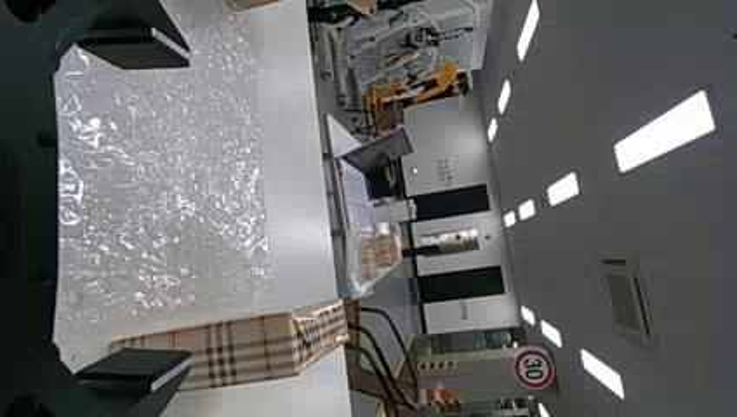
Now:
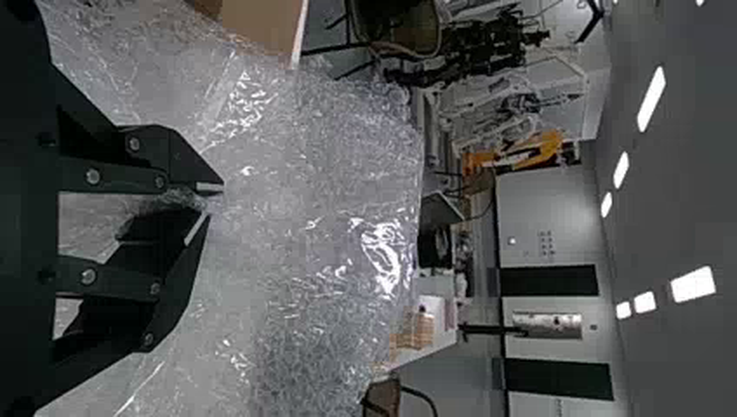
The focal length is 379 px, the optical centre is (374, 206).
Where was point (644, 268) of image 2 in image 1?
[525, 181]
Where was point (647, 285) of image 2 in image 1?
[528, 194]
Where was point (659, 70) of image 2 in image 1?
[535, 2]
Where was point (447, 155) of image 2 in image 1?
[355, 93]
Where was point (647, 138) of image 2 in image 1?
[526, 63]
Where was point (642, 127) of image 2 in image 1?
[521, 56]
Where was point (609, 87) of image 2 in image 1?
[491, 18]
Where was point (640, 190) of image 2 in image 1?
[521, 113]
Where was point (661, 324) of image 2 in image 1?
[541, 224]
